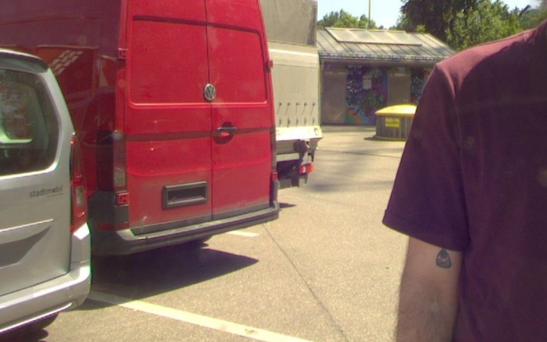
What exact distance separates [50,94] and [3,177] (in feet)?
1.92

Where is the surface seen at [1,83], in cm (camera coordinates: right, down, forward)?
(-157, -47, 372)

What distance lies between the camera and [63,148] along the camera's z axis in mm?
3974

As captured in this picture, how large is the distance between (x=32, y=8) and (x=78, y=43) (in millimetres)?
784

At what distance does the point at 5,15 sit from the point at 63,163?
2.58m

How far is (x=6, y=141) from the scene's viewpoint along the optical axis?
440 centimetres

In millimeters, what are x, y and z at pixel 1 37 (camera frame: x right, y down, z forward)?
(-2508, -1141, 5873)

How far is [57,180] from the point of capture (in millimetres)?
3906

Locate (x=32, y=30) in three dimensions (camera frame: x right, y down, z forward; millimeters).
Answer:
(-2138, -1153, 5605)

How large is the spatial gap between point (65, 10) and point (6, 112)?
1.83 metres

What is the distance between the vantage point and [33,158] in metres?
3.80

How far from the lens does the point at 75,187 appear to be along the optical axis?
12.9 ft

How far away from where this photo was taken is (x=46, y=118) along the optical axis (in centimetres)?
400

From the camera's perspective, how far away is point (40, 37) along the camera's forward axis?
5497 millimetres

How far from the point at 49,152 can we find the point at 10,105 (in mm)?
359

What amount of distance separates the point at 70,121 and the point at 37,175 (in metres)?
0.44

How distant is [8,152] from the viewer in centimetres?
393

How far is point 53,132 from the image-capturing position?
3.90m
